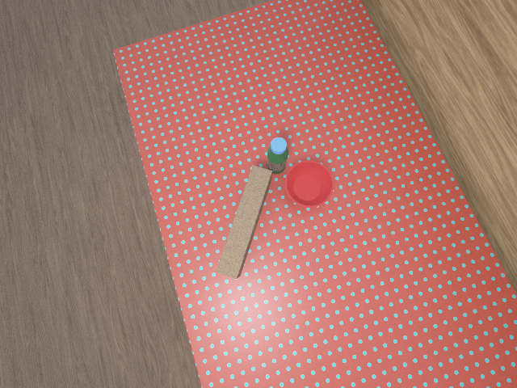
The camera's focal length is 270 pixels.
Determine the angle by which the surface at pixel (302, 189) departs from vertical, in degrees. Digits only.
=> 90
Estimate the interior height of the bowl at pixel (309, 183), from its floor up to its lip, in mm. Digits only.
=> 33
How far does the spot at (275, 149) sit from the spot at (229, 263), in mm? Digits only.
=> 235
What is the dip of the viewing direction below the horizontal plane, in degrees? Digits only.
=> 78
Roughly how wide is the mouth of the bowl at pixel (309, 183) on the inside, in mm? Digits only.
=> 98
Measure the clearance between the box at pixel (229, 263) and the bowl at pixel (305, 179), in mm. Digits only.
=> 30
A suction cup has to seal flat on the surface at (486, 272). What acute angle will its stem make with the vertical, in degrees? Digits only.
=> 0
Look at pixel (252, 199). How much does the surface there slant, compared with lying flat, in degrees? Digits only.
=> 0
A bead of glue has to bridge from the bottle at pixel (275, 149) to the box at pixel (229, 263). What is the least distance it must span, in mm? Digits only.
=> 18
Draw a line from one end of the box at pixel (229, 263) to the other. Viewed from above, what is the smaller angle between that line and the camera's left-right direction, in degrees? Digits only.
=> 72
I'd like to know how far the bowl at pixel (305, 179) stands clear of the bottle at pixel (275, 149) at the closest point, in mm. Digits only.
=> 14
